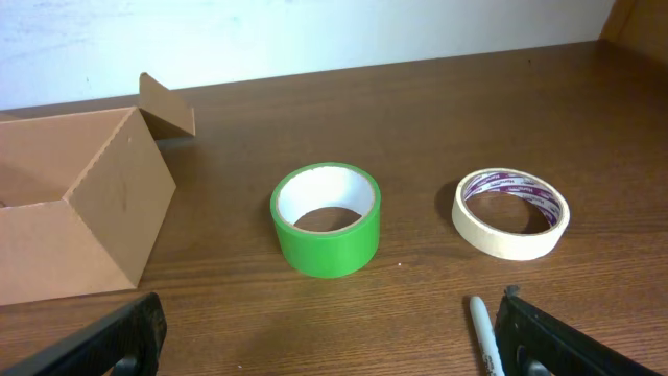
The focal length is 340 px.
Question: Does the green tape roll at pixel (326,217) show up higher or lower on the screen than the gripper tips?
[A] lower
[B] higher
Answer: [B]

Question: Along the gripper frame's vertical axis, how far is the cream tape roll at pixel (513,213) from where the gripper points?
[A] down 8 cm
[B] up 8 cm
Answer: [A]

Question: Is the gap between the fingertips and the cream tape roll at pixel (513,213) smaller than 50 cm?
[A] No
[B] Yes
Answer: [B]

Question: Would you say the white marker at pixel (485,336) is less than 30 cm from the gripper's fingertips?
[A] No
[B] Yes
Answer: [B]

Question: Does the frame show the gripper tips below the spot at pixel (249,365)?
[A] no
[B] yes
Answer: [A]

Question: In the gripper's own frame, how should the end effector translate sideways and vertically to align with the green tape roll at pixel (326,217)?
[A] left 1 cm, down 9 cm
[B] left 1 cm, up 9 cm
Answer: [A]

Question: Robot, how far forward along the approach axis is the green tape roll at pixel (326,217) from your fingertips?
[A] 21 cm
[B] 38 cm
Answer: [A]

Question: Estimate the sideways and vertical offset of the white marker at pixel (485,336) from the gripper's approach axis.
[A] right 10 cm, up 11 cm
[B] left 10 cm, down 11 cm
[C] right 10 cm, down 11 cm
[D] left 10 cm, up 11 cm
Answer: [C]

